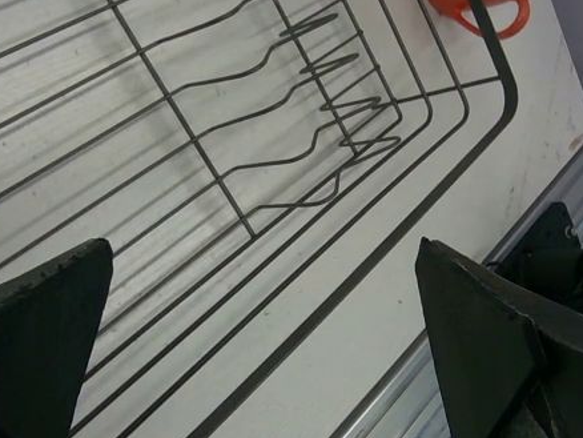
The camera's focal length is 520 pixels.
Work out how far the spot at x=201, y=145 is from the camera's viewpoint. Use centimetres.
35 centimeters.
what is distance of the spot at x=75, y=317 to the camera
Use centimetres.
13 centimeters.
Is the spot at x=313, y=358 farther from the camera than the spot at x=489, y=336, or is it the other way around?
The spot at x=313, y=358.
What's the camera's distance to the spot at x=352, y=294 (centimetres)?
43 centimeters.
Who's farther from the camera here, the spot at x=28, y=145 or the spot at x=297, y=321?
The spot at x=297, y=321.
